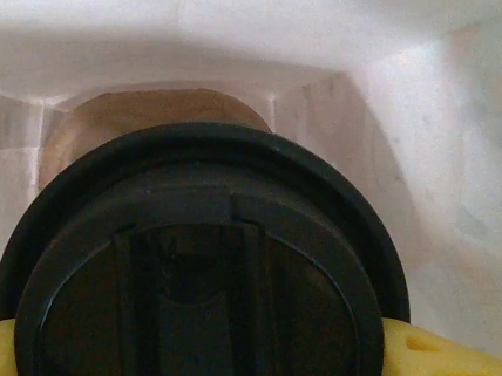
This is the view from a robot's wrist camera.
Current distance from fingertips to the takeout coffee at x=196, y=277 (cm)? That's about 2.1 cm.
